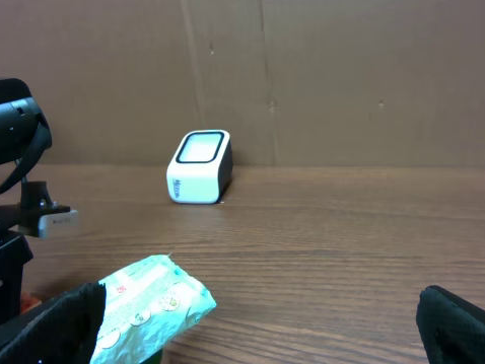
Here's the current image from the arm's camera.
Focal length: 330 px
On the wrist cam picture, the pale green packet is away from where the fingers aim, vertically, by 0.090 metres down.
Centering the tool tip on the small white barcode scanner calls for a sideways translation of 0.100 metres to the left.
In the pointing direction, the distance still to close between the jaws and the small white barcode scanner is 0.410 metres.
In the left-right direction, the pale green packet is displaced from the claw by 0.067 metres to the left.
